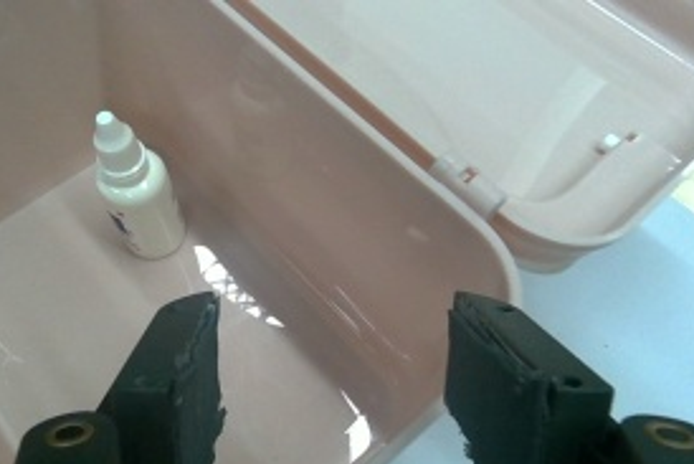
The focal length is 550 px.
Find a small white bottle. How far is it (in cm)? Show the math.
Position in the image: (138, 191)
Opposite edges: (102, 194), (167, 173)
Apparent size = √((167 - 102)² + (194 - 173)²) = 68 px
Physical size ≈ 2.8 cm
Distance = focal length × physical size / apparent size = 550 × 2.8 / 68 = 22.6 cm
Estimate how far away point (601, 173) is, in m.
0.176
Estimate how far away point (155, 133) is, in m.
0.290
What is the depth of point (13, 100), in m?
0.238
